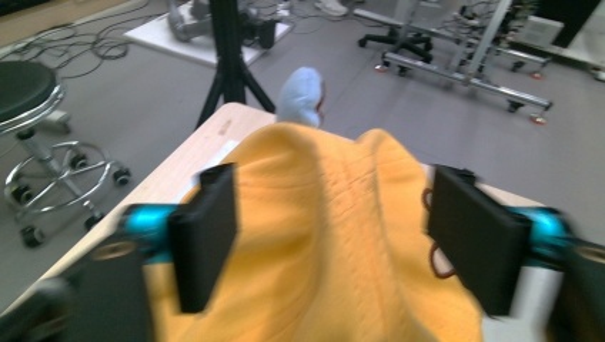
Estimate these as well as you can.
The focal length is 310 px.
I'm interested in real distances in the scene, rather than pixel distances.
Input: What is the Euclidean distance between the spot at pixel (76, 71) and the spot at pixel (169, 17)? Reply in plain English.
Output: Approximately 2.2 ft.
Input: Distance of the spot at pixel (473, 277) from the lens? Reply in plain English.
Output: Estimated at 0.3 ft.
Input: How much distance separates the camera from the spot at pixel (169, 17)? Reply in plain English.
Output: About 6.7 ft from the camera.
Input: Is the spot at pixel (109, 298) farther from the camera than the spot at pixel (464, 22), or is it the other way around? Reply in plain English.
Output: The spot at pixel (464, 22) lies farther out.
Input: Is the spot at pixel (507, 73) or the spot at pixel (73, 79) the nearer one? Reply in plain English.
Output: The spot at pixel (73, 79) is closest.
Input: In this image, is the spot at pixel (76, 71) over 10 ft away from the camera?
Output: no
